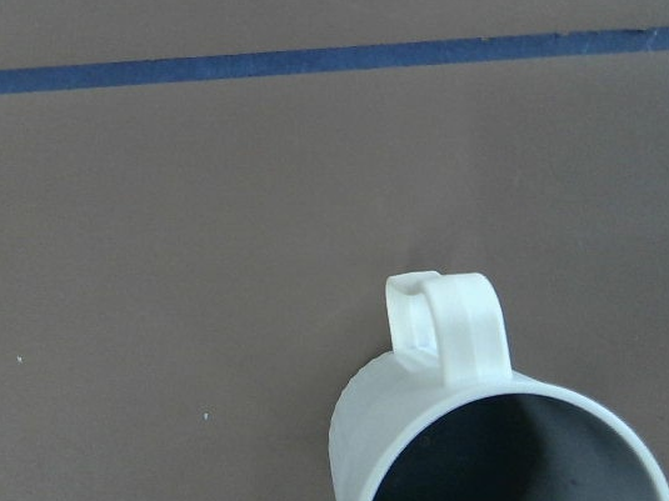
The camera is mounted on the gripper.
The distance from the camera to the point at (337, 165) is 0.237 metres.
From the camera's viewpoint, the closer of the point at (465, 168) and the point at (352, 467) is the point at (352, 467).
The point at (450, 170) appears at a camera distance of 0.239 metres.
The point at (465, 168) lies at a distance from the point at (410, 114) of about 0.031 metres.
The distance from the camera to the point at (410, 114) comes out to 0.238 metres.
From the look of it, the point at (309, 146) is 0.236 metres from the camera.
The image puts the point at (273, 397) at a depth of 0.236 metres.
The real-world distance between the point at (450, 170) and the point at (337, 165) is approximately 0.047 metres.
